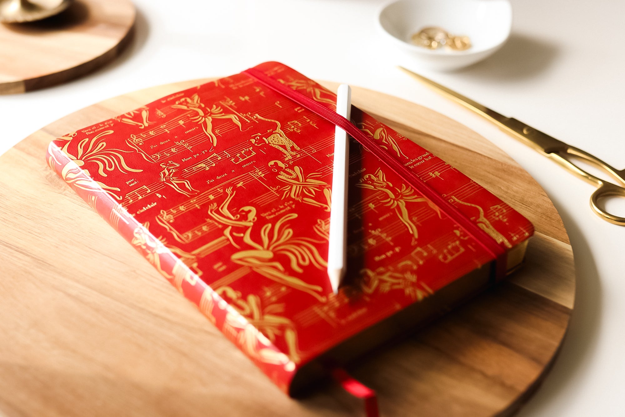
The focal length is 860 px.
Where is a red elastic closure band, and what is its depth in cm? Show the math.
Location: (393, 166)
Edges: (250, 68), (505, 256)
Apparent size = √((505 − 250)² + (256 − 68)²) = 317 px
Physical size ≈ 17.0 cm
Depth = focal length × physical size / apparent size = 860 × 17.0 / 317 = 46.1 cm
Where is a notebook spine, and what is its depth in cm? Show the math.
Location: (172, 268)
Edges: (48, 148), (290, 380)
Apparent size = √((290 − 48)² + (380 − 148)²) = 335 px
Physical size ≈ 16.3 cm
Depth = focal length × physical size / apparent size = 860 × 16.3 / 335 = 41.8 cm
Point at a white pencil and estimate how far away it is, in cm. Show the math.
Location: (338, 195)
Edges: (335, 292), (344, 84)
Apparent size = √((344 − 335)² + (292 − 84)²) = 208 px
Physical size ≈ 10.6 cm
Depth = focal length × physical size / apparent size = 860 × 10.6 / 208 = 43.8 cm
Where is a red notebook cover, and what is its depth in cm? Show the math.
Location: (275, 212)
Edges: (50, 152), (485, 265)
Apparent size = √((485 − 50)² + (265 − 152)²) = 449 px
Physical size ≈ 23.0 cm
Depth = focal length × physical size / apparent size = 860 × 23.0 / 449 = 44.1 cm
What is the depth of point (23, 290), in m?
0.430
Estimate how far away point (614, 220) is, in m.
0.497
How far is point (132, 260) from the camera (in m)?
0.445
